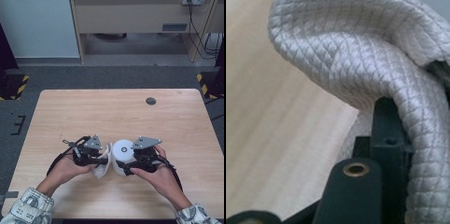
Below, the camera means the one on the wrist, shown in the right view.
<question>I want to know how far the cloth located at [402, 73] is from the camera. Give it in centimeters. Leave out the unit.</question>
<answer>9.2</answer>
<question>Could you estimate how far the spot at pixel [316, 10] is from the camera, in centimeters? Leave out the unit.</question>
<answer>11.0</answer>
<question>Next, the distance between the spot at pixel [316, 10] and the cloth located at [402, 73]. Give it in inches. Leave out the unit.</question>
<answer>1.6</answer>
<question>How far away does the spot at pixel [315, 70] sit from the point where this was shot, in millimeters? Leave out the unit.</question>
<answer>111</answer>
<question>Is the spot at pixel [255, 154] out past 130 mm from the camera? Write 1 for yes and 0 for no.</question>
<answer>1</answer>
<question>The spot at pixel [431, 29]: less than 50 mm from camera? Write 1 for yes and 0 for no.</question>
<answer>0</answer>
